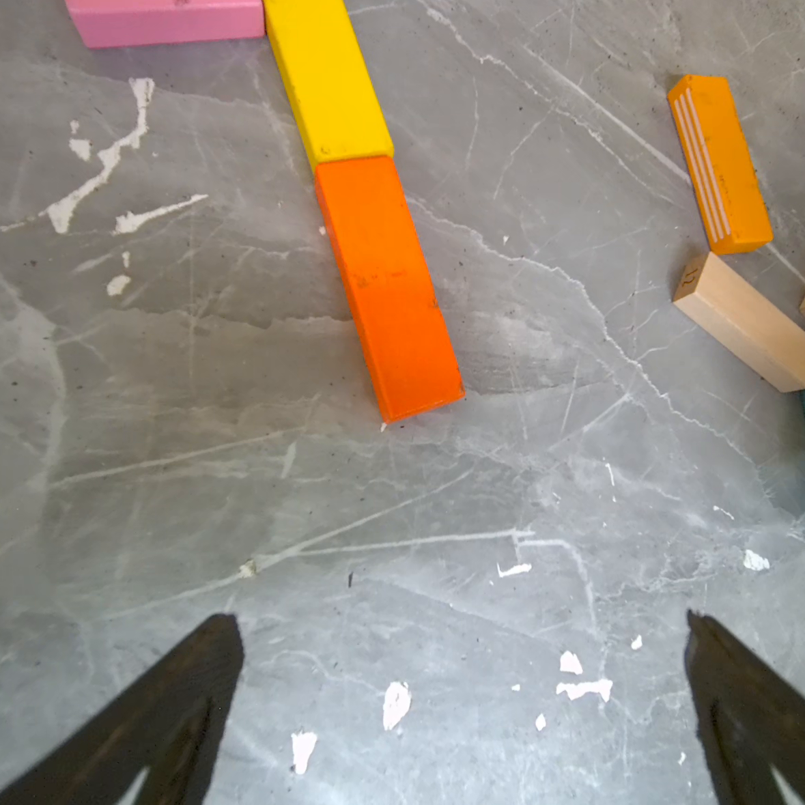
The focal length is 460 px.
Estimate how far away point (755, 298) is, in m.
0.22
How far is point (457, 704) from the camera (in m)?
0.16
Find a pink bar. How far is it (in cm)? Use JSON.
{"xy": [119, 15], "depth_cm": 15.1}
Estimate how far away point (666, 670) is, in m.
0.18
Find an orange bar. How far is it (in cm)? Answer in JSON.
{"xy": [361, 194], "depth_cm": 16.5}
